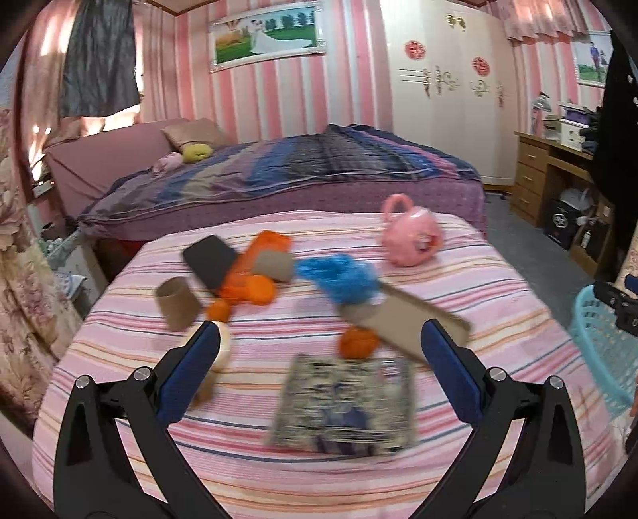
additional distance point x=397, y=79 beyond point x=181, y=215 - 0.821 m.
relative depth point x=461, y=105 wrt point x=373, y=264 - 1.434 m.
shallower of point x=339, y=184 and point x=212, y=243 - Point x=212, y=243.
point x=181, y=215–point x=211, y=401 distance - 0.912 m.
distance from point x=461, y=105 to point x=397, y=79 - 0.694 m.
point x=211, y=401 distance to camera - 0.187 m.
